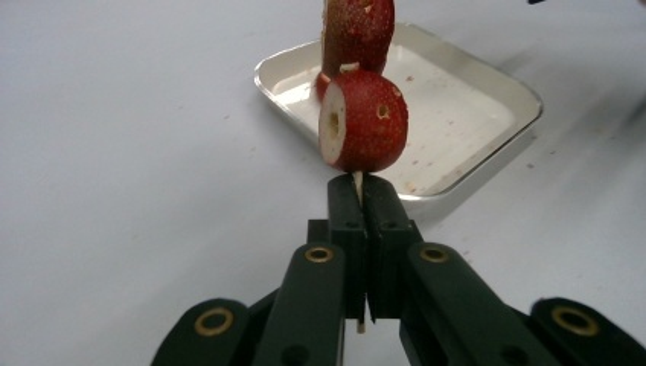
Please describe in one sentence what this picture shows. A dark gripper holds a thin stick bearing pieces of red-skinned fruit, with a shallow, light-coloured tray behind it on a white surface.
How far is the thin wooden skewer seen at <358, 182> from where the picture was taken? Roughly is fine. 99mm
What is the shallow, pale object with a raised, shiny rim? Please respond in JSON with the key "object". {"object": "tray"}
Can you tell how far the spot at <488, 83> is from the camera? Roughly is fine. 240mm
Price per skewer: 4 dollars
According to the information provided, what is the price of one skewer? 4 dollars
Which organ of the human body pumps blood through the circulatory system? The heart pumps blood through the circulatory system.
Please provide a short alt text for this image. Dark gripper holding skewered red fruit near a shallow tray.
